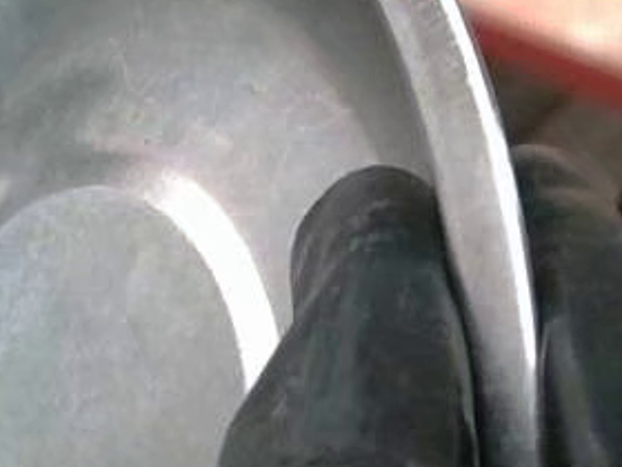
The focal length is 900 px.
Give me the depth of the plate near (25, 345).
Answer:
It's about 15.4 centimeters away.
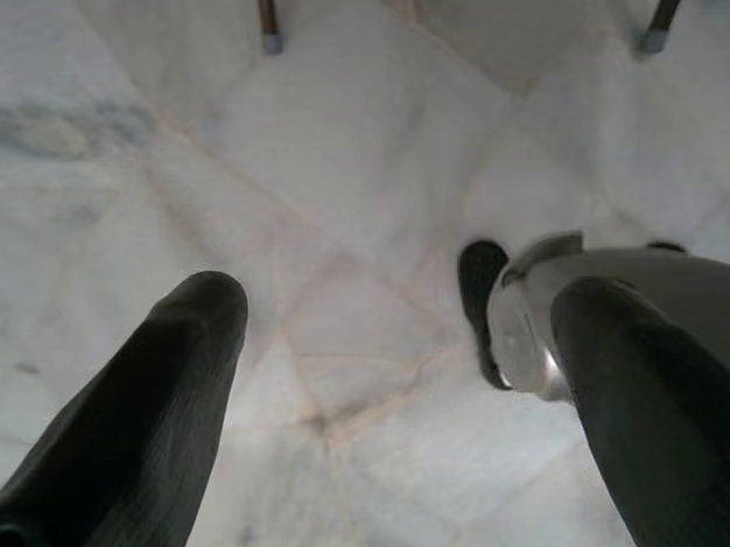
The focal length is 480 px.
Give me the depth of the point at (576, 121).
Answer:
It's about 57.4 centimeters away.
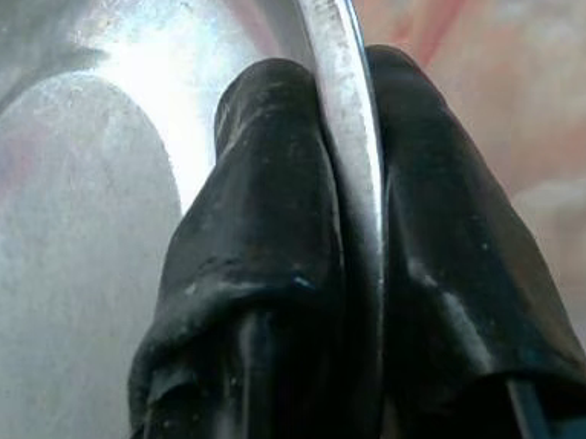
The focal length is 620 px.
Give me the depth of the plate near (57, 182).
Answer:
It's about 14.0 centimeters away.
